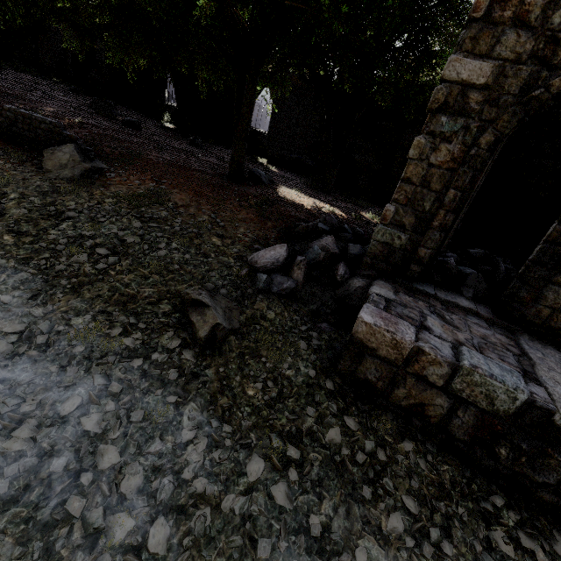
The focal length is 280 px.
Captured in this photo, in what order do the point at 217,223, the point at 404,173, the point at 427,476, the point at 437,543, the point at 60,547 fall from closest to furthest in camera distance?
the point at 60,547
the point at 437,543
the point at 427,476
the point at 404,173
the point at 217,223

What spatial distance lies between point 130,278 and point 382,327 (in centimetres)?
458

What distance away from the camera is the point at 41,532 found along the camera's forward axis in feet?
8.63

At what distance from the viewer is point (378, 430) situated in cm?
418

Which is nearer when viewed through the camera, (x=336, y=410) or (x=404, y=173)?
(x=336, y=410)

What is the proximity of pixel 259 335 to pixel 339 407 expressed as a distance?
1.76 m

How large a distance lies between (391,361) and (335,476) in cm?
173

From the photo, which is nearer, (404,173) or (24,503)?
(24,503)

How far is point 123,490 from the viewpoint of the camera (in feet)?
9.76

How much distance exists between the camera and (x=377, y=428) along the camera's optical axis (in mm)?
4211

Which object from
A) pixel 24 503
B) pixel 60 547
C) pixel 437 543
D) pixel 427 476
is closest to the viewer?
pixel 60 547

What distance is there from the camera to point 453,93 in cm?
477

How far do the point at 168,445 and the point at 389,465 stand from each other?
2.95m

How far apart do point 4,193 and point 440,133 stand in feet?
30.4

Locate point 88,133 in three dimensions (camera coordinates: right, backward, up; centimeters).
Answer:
(-691, -1007, 527)

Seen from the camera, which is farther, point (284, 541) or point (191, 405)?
point (191, 405)

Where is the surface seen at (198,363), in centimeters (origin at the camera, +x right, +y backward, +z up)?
(-127, -434, -128)

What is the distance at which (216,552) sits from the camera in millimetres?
2809

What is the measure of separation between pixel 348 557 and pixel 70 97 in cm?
2310

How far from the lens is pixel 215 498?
313 centimetres

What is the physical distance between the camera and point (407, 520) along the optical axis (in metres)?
3.42

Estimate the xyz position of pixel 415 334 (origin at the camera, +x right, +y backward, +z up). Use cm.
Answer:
(202, -421, -81)

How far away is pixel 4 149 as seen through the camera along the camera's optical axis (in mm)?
7672
